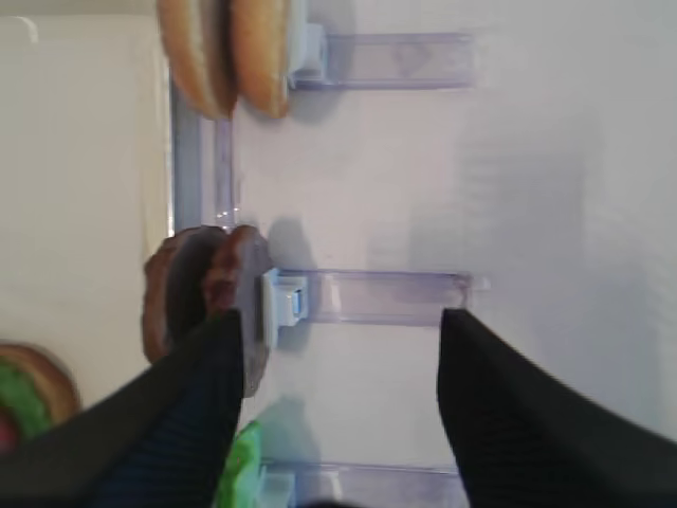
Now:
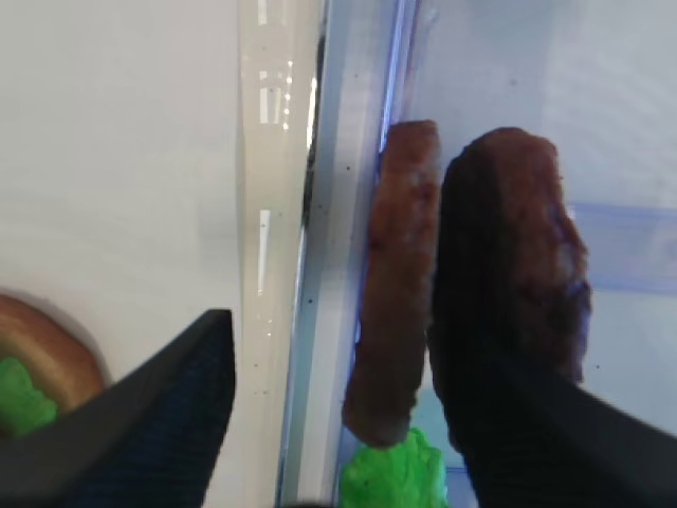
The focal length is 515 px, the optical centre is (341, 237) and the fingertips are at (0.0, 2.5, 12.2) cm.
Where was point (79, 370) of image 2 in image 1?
[60, 388]
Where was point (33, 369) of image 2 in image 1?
[34, 384]
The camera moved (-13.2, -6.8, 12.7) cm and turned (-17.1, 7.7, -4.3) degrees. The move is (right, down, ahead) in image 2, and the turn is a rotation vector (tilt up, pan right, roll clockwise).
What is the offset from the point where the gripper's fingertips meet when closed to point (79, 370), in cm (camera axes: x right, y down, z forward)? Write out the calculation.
In image 1: (60, 388)
Lens distortion: small
Without the rotation = (60, 388) rotated by (17.1, -7.7, 4.3) degrees = (-30, 211)
Parallax in y = 211 - 370 = -159 px
Pixels from centre = 211 - 237 = -26 px
Depth = (focal length * move down - pixels from centre * move ahead) / parallax = (515 * (-6.8) - (-26) * 12.7) / (-159) = (-3502 - (-330.2)) / (-159) = -3171.8 / (-159) = 19.9 cm
Right of the camera = (x - centre x) * depth / focal length = (79 - 341) * 19.9 / 515 = -10.1 cm
Down from the camera = (y - centre y) * depth / focal length = (370 - 237) * 19.9 / 515 = 5.1 cm
Offset = (right, down, depth) - fingertips = (-10.1, 5.1, 19.9) - (0.0, 2.5, 12.2) = (-10.1, 2.6, 7.7) cm
Is that point where the fingertips would close? no
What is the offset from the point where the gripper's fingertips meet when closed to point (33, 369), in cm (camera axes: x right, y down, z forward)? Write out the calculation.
In image 1: (34, 384)
Lens distortion: small
Without the rotation = (34, 384) rotated by (17.1, -7.7, 4.3) degrees = (-61, 205)
Parallax in y = 205 - 369 = -164 px
Pixels from centre = 205 - 237 = -32 px
Depth = (focal length * move down - pixels from centre * move ahead) / parallax = (515 * (-6.8) - (-32) * 12.7) / (-164) = (-3502 - (-406.4)) / (-164) = -3095.6 / (-164) = 18.9 cm
Right of the camera = (x - centre x) * depth / focal length = (33 - 341) * 18.9 / 515 = -11.3 cm
Down from the camera = (y - centre y) * depth / focal length = (369 - 237) * 18.9 / 515 = 4.8 cm
Offset = (right, down, depth) - fingertips = (-11.3, 4.8, 18.9) - (0.0, 2.5, 12.2) = (-11.3, 2.3, 6.7) cm
Is that point where the fingertips would close? no
